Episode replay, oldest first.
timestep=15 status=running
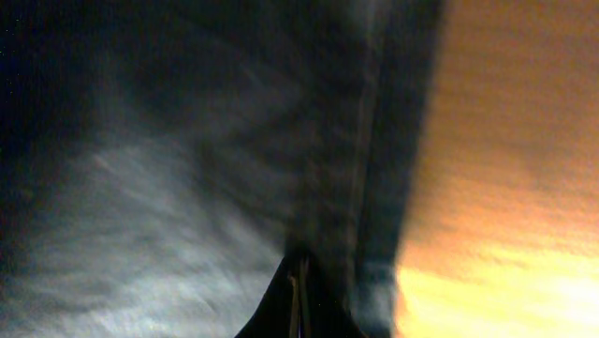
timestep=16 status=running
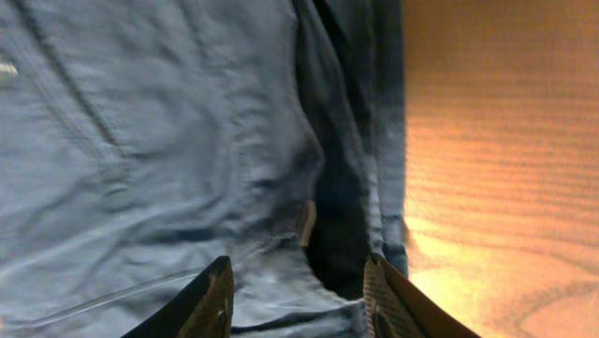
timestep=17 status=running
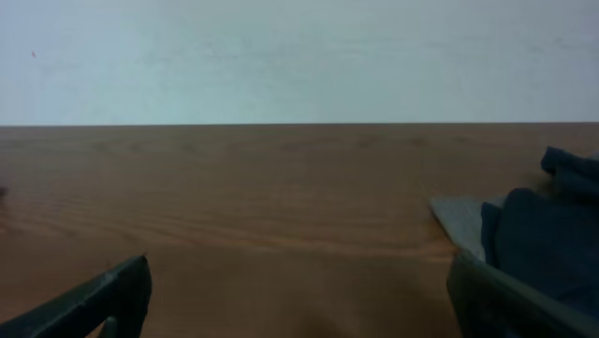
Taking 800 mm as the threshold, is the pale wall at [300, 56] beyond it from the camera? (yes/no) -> No.
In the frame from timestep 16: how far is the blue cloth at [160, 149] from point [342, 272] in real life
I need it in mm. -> I'd say 129 mm.
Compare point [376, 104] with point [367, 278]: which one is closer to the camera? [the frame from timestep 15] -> Point [376, 104] is closer to the camera.
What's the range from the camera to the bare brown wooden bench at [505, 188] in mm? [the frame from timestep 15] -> Estimated at 86 mm.
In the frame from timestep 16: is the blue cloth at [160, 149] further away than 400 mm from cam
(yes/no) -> No.
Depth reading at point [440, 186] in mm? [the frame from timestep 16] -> 157 mm from the camera.
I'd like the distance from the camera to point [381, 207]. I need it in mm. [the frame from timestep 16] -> Approximately 165 mm.
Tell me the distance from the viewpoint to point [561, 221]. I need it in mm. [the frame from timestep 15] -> It's 89 mm away.
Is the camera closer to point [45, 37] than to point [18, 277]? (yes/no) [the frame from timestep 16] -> Yes.
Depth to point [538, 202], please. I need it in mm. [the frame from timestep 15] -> The depth is 87 mm.
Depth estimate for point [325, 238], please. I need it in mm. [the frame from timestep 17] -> Somewhere near 340 mm.
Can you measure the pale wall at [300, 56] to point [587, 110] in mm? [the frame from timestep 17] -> That's roughly 506 mm.
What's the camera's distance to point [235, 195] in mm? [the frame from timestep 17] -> Point [235, 195] sits about 426 mm away.
